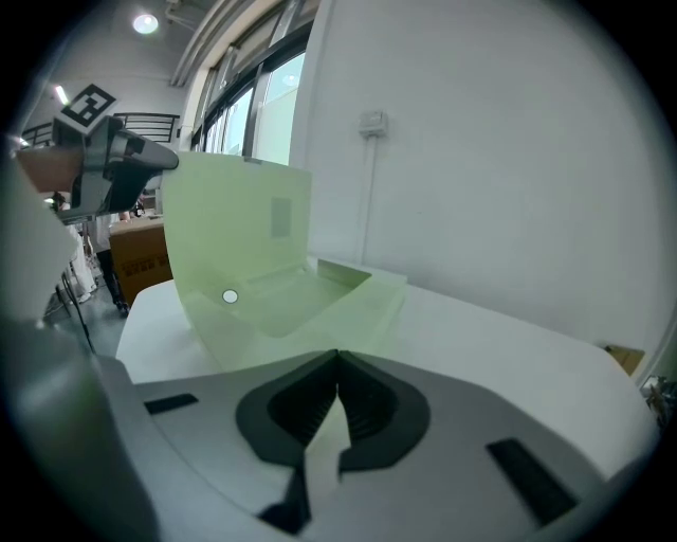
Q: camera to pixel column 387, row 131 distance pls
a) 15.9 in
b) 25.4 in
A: a)
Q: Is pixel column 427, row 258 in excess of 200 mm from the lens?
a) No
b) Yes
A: b)
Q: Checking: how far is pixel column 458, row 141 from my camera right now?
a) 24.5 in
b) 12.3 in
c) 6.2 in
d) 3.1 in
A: b)
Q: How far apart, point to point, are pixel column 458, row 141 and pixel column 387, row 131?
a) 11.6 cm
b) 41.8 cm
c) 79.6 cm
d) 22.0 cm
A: d)
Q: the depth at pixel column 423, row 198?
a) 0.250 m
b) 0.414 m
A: b)
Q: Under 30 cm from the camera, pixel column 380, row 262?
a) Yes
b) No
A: b)
